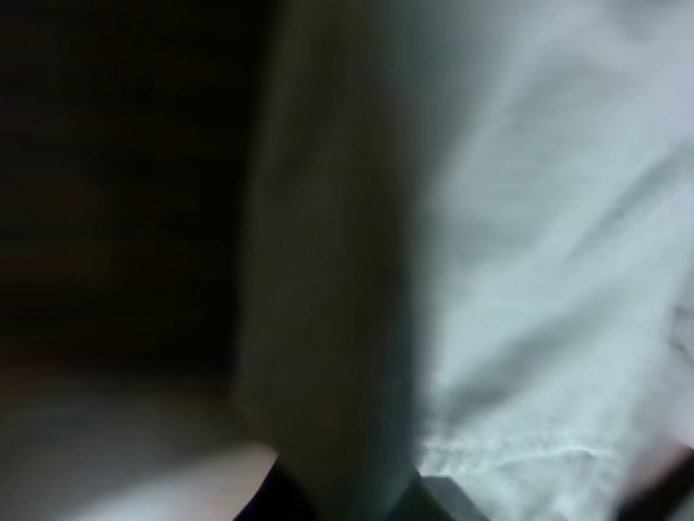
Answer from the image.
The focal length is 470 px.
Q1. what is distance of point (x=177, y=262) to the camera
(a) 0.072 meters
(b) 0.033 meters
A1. (a) 0.072 meters

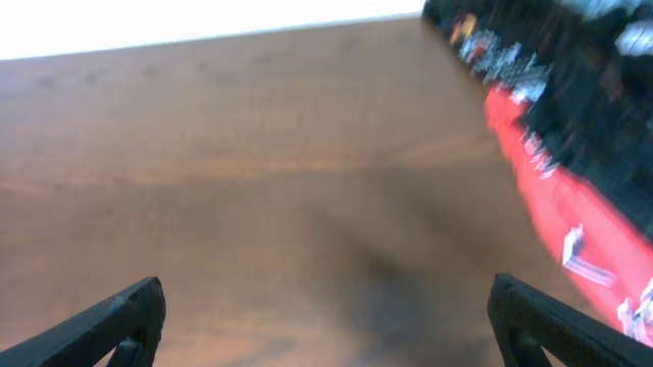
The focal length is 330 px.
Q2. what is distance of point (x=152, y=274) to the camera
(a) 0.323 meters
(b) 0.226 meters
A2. (a) 0.323 meters

